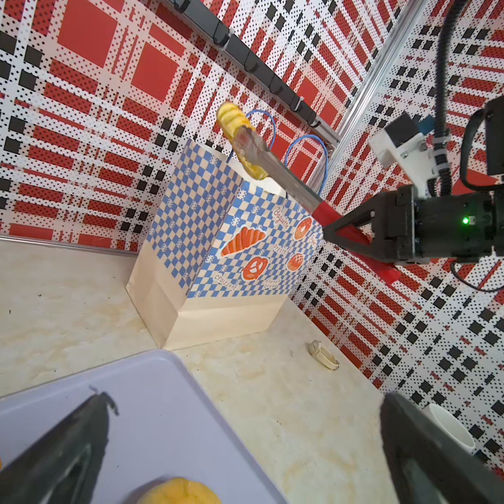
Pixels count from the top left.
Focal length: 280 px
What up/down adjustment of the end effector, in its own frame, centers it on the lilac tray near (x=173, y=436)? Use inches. For the arm to point straight at the lilac tray near (x=173, y=436), its up/down shift in the gripper's frame is 9.6 in down.
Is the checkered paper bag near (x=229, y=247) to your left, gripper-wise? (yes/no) yes
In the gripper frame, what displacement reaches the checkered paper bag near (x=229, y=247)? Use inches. Go 0.7 in to the left, 3.4 in down and 11.5 in forward.
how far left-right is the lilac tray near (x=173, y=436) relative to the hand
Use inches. 3.2 in to the left, roughly.
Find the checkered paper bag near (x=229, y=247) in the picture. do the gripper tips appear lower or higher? In the picture, the gripper tips appear lower than the checkered paper bag near (x=229, y=247).
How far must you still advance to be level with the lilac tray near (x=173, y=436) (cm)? 14.4 cm more.
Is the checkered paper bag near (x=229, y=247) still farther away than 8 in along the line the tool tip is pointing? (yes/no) yes
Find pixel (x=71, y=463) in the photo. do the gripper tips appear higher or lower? In the photo, the gripper tips appear higher than pixel (x=71, y=463).
